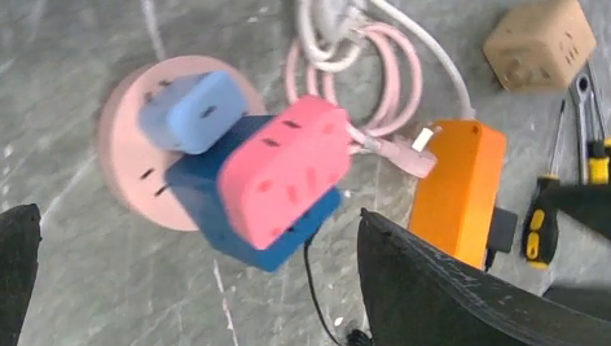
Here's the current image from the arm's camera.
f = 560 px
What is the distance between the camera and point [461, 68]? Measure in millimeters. 486 millimeters.
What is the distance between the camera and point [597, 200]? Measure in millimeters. 360 millimeters.
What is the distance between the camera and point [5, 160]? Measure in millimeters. 279 millimeters.
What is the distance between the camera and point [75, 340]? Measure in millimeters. 310 millimeters.
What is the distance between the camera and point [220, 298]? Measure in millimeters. 366 millimeters.
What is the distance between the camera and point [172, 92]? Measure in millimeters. 282 millimeters.
